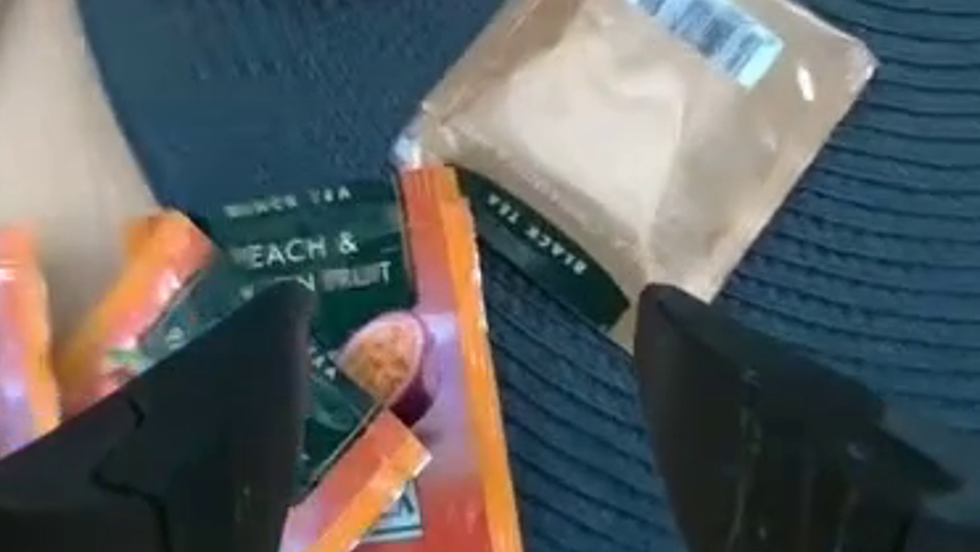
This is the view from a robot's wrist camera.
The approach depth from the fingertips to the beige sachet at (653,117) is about 64 mm.
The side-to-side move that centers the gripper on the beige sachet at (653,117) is 39 mm to the right.
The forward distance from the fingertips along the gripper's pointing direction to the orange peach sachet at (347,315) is 42 mm.
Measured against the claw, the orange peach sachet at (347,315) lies left.
